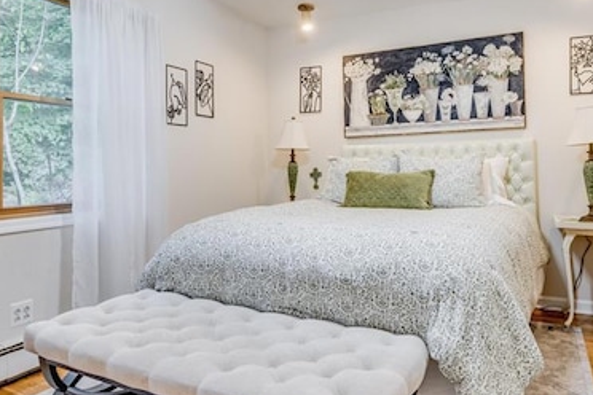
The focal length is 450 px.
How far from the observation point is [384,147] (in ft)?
12.8

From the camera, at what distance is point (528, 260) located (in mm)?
2421

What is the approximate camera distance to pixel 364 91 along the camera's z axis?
4.01 meters

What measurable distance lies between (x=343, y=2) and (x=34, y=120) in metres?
2.47

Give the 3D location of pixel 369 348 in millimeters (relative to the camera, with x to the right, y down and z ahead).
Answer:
(241, 486, 1490)

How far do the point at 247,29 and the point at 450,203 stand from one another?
8.31 feet

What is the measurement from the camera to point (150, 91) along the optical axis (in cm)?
311

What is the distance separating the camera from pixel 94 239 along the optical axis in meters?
2.78

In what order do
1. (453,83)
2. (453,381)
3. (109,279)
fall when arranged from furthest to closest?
(453,83), (109,279), (453,381)

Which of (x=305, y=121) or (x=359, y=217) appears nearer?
(x=359, y=217)

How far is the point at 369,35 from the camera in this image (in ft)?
13.0

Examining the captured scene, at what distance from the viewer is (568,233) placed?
2971 mm

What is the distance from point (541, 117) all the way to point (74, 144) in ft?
10.8

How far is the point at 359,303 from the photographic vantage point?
1742 mm

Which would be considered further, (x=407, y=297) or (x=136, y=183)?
(x=136, y=183)

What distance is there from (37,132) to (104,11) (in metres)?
0.84

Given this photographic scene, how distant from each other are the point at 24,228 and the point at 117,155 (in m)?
0.65

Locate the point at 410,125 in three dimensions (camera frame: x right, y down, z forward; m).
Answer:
(1.00, -0.64, 3.82)

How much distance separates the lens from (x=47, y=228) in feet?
8.73

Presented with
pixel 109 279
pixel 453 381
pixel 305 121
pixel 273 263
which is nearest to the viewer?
pixel 453 381

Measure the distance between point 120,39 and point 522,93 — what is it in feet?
9.69

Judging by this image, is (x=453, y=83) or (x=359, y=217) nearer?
(x=359, y=217)

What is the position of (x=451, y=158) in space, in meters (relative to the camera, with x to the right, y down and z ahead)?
(1.21, -0.31, 3.41)
